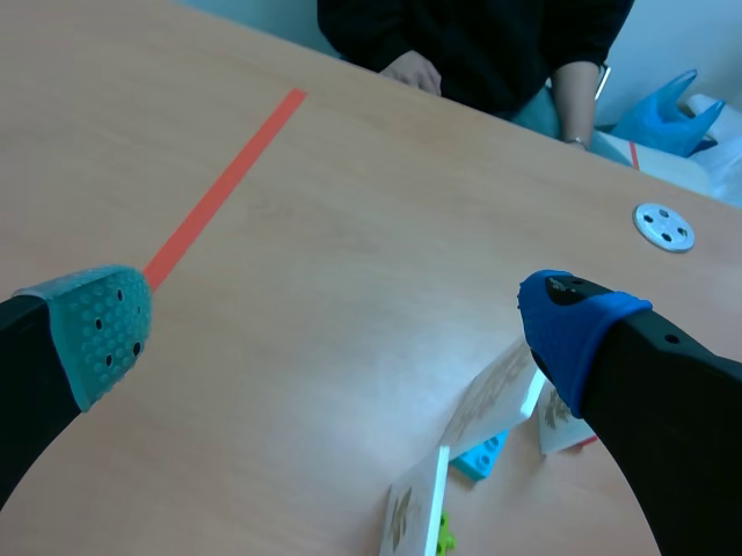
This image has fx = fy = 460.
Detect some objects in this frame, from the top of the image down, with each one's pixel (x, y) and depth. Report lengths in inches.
1. blue plastic bag: [656, 122], 63.1 in
2. white disc with holes: [661, 225], 21.3 in
3. red tape strip: [159, 266], 15.0 in
4. blue toy brick: [477, 463], 12.7 in

